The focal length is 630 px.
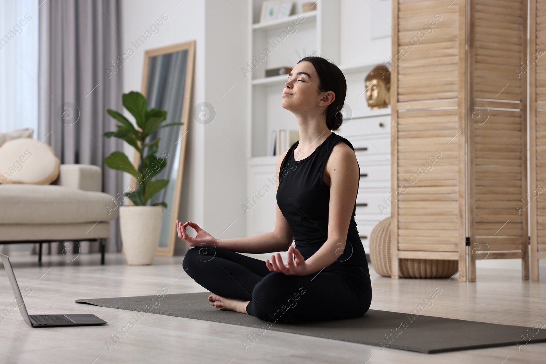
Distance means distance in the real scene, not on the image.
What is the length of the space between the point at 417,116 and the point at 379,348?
2.28 m

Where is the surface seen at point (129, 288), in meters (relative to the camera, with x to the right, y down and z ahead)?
(-0.65, 0.49, 2.87)

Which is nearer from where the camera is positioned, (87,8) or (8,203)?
(8,203)

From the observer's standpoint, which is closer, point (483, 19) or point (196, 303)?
point (196, 303)

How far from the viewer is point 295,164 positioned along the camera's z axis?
202cm

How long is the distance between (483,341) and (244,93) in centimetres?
428

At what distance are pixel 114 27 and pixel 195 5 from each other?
1.00m

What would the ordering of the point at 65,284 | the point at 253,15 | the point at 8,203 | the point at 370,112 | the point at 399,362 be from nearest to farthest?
the point at 399,362
the point at 65,284
the point at 8,203
the point at 370,112
the point at 253,15

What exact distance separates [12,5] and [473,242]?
423cm

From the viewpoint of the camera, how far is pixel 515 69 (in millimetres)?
3561

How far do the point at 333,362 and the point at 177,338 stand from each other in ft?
1.53

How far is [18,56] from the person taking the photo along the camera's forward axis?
212 inches

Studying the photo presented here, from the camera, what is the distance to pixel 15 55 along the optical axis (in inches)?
211

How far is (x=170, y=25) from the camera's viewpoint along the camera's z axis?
5.62 meters

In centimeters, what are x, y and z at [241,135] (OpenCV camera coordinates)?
(-28, -41, 557)

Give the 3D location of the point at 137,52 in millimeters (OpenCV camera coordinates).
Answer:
(-1262, -1213, 5891)

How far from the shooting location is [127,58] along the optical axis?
598 cm

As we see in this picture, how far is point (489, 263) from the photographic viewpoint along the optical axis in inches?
168

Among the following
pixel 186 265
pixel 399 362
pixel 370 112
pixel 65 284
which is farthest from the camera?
pixel 370 112

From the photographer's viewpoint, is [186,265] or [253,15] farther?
[253,15]

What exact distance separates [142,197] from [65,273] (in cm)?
97

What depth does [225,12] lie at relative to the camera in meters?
5.47

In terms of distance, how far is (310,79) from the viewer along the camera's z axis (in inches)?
75.8
